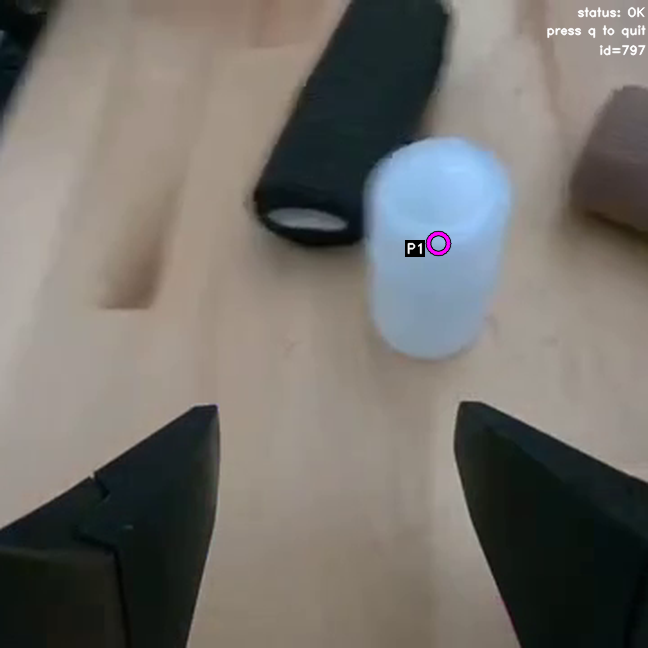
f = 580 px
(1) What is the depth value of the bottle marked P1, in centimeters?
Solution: around 13.5 centimeters
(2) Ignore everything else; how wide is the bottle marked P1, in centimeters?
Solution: around 3.5 centimeters
